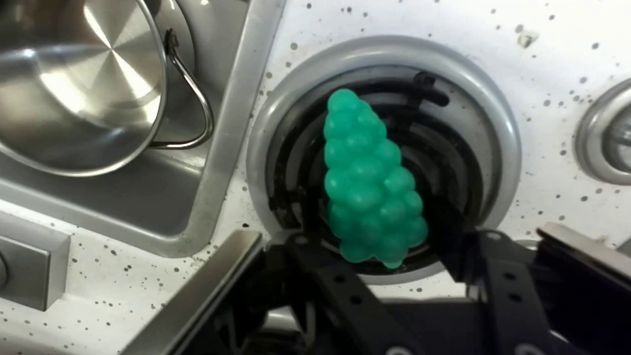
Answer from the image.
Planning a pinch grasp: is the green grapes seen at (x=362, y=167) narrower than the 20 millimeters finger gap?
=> no
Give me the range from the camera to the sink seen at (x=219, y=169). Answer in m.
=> 0.195 meters
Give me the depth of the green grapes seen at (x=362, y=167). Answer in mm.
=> 142 millimeters
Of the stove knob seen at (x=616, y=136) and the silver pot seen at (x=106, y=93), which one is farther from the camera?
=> the silver pot
